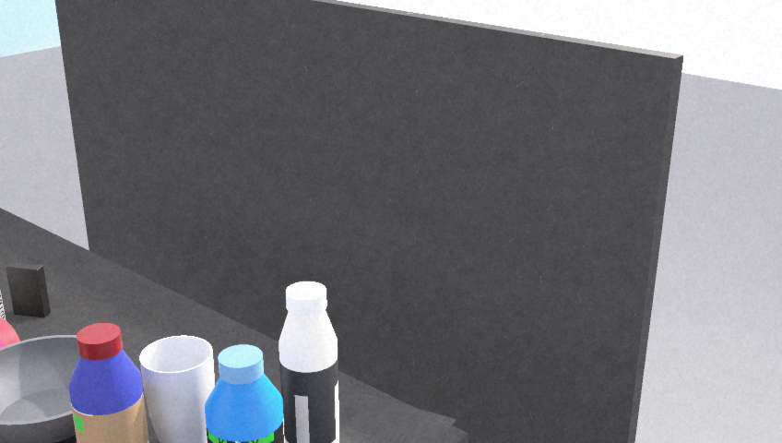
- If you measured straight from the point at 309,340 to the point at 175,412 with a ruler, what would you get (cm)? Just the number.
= 11.7
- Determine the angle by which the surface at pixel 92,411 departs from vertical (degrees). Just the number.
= 0
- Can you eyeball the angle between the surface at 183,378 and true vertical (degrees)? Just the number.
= 0
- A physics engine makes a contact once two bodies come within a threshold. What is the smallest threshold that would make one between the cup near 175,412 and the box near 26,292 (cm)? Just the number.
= 25.2
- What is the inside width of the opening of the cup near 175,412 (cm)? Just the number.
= 5.2
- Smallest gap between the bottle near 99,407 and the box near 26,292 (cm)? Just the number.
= 26.2
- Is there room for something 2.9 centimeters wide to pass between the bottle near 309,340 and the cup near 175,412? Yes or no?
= Yes
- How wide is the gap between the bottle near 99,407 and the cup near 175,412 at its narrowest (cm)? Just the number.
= 0.6
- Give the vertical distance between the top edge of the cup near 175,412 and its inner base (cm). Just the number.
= 8.2
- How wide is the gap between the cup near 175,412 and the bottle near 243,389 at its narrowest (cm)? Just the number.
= 3.6
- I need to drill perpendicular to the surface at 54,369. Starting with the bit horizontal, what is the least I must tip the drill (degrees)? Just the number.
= 44
